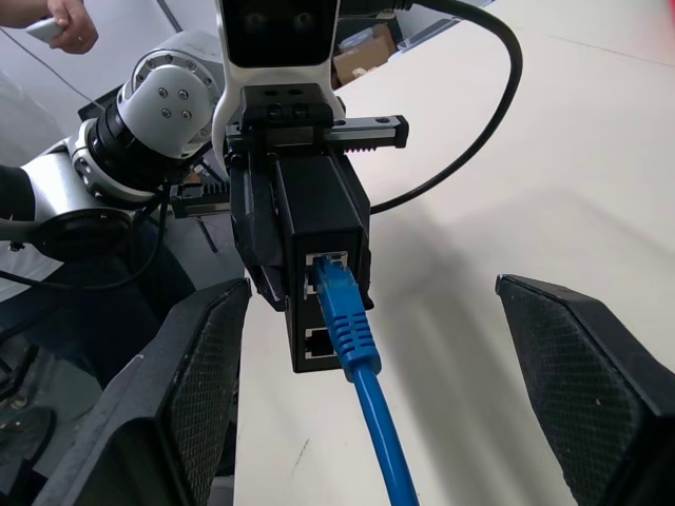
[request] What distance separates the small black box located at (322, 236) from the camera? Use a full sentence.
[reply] The picture puts the small black box located at (322, 236) at a depth of 0.118 m.
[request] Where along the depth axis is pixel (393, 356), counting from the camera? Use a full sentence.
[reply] The estimated depth of pixel (393, 356) from the camera is 0.233 m.
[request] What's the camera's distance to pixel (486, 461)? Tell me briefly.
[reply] The camera is separated from pixel (486, 461) by 0.176 m.
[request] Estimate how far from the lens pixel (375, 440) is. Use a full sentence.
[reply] Relative to the camera, pixel (375, 440) sits at a depth of 0.083 m.
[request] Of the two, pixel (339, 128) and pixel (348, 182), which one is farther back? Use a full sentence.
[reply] Comparing pixel (348, 182) and pixel (339, 128), the more distant object is pixel (339, 128).
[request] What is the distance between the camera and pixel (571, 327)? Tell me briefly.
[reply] The distance from the camera to pixel (571, 327) is 0.072 m.
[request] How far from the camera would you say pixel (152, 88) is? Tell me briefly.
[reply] Pixel (152, 88) lies at roughly 0.222 m from the camera.
